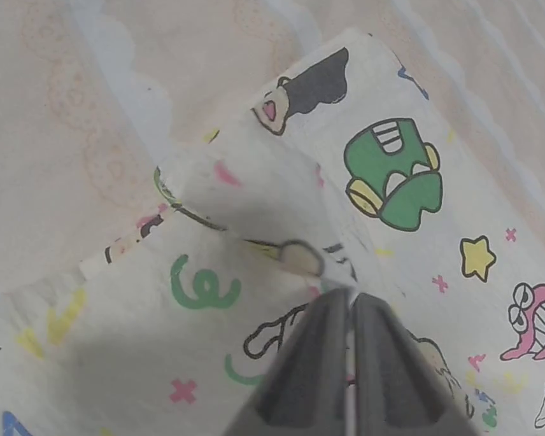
Depth of the point at (238, 297) from the viewer? 101 millimeters
Depth of the point at (188, 135) from the viewer? 113 millimeters
Depth of the point at (70, 217) from the viewer? 100 millimeters
Depth of the point at (482, 312) from the viewer? 129 millimeters
Depth of the point at (118, 11) from the viewer? 109 millimeters
Depth of the point at (475, 234) from the viewer? 131 millimeters
how far away is the point at (63, 111) from the camera in this shot 101 millimeters
